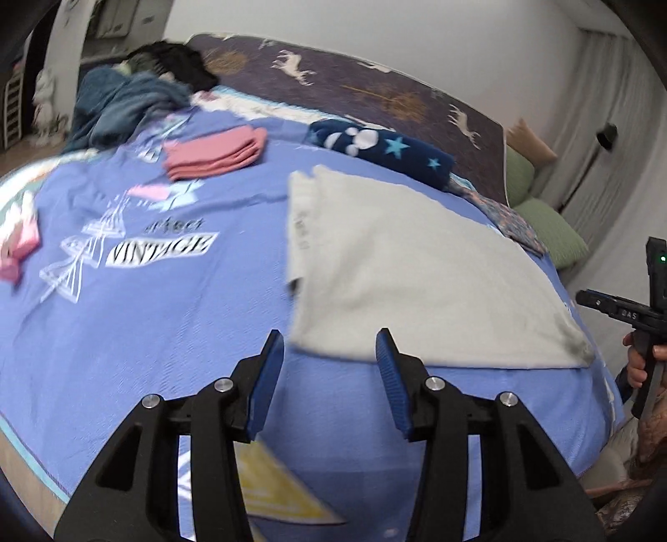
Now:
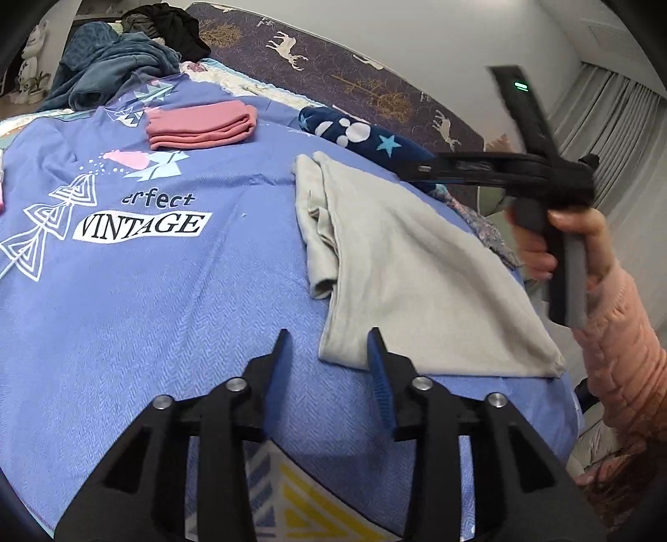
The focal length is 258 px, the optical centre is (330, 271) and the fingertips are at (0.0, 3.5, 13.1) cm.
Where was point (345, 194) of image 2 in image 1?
[334, 202]
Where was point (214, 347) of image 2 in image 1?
[211, 351]
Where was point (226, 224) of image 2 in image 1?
[226, 241]
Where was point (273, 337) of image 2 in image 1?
[264, 338]
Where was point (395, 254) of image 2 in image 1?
[377, 251]
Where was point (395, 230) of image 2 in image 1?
[385, 230]
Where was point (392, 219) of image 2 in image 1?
[385, 219]
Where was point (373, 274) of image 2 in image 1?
[346, 272]
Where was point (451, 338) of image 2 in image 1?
[447, 329]
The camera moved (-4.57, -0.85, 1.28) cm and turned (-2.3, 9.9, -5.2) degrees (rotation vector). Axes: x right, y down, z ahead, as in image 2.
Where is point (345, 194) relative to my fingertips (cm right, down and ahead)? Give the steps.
Match in image 1: (334, 202)
Lens distortion: small
With the camera's turn undone = (334, 202) rotated by (2.3, -9.9, 5.2) degrees = (296, 189)
Shift in x = 296 - 345 = -49 px
Pixels from centre = 296 - 330 = -34 px
Depth = (focal length * move right - pixels from centre * move ahead) / shift = (258 * (-4.57) - (-34) * 1.28) / (-49) = (-1179.06 - (-43.52)) / (-49) = -1135.54 / (-49) = 23.2 cm
Right of the camera: about 1.4 cm
Down from the camera: about -7.2 cm
Offset = (right, down, depth) - fingertips = (1.4, -7.2, 23.2) - (0.0, 3.5, 13.1) = (1.4, -10.7, 10.1) cm
Would closing now pinch that exact spot? no
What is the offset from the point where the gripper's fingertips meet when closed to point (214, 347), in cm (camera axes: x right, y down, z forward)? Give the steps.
Match in image 1: (211, 351)
Lens distortion: too large to triangulate
Estimated depth: about 11.7 cm
Right of the camera: about -5.9 cm
Down from the camera: about 3.9 cm
Offset = (right, down, depth) - fingertips = (-5.9, 3.9, 11.7) - (0.0, 3.5, 13.1) = (-5.9, 0.4, -1.4) cm
Would closing now pinch that exact spot? no
